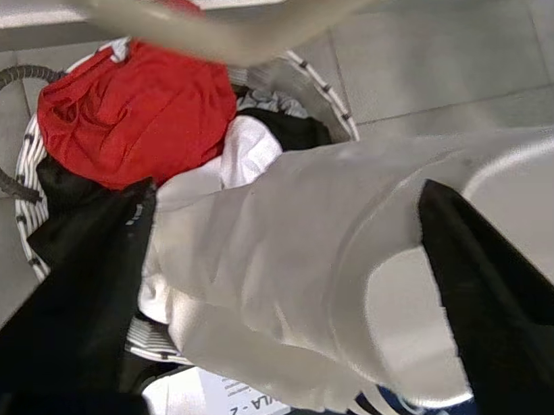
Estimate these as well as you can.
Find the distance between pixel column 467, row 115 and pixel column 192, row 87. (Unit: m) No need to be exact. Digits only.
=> 0.83
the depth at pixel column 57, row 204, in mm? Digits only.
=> 431
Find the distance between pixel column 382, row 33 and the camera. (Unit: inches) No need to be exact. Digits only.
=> 39
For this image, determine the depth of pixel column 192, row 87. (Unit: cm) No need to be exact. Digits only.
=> 43
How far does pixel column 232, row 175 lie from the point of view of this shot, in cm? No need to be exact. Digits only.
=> 43
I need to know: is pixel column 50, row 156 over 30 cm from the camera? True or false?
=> true
